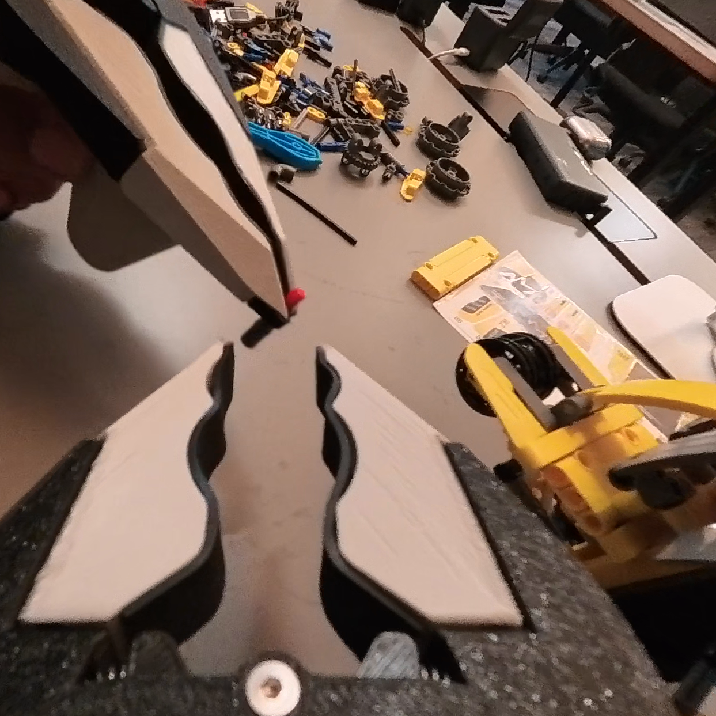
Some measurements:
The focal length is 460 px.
Along the viewing direction, how far away is the surface at (79, 21)? Use a full sentence.
Answer:
In camera coordinates, the surface at (79, 21) has a depth of 11.3 cm.
Say whether the white tray near (681, 332) sits closer to the lens than the black axle near (316, 212) does. True or false?
Answer:
false
Checking: how far is the white tray near (681, 332) from the black axle near (316, 212)? Use a full sentence.
Answer:
A straight line from the white tray near (681, 332) to the black axle near (316, 212) would be 31.5 cm long.
what is distance of the surface at (84, 37) to the camera
Use a full sentence.
Answer:
The depth at the surface at (84, 37) is 11.2 cm.
Depth to the surface at (348, 271), please. Use a full sentence.
Answer:
From the look of it, the surface at (348, 271) is 28.9 cm from the camera.
How far away from the viewer does the surface at (209, 647) sit? Use a full sentence.
Answer:
The surface at (209, 647) is at a depth of 13.7 cm.
What's the z-distance of the surface at (635, 374) from the camera? Use a full sentence.
Answer:
The surface at (635, 374) lies at roughly 36.1 cm from the camera.
